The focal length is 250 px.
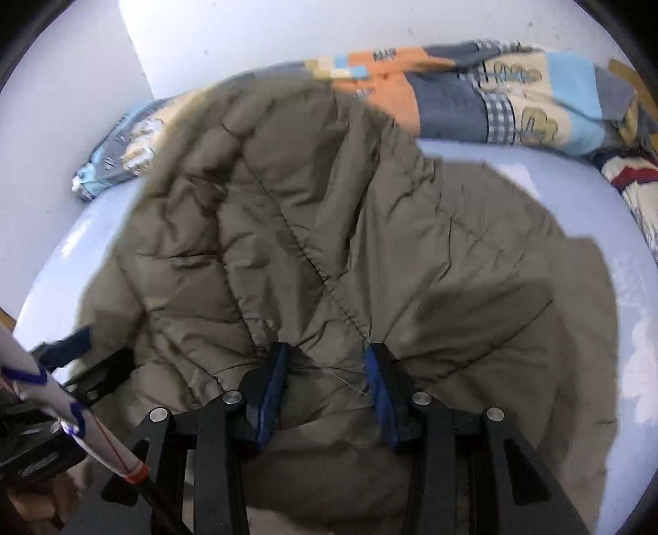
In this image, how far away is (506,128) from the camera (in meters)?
0.28

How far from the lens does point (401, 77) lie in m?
0.31

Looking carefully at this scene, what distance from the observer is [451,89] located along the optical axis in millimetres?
284

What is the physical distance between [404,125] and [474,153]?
0.394 feet

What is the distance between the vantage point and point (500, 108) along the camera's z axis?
25.6 cm

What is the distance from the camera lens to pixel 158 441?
0.169ft

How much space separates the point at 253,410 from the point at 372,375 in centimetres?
5.1

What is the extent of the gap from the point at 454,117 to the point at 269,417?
1.422 ft

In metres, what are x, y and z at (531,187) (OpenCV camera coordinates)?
(0.295, -0.140, 0.251)

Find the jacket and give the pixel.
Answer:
[329, 214]

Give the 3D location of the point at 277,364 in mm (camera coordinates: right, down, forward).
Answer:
(-19, 32, 98)

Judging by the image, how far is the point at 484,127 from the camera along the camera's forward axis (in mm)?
286

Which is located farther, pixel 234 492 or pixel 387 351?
pixel 387 351

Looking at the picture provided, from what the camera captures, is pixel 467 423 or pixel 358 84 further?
pixel 358 84

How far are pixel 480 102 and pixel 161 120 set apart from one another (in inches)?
28.73

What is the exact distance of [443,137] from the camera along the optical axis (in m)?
0.32

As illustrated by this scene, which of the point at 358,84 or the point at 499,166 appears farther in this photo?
the point at 358,84

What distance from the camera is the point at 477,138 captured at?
30.6 centimetres
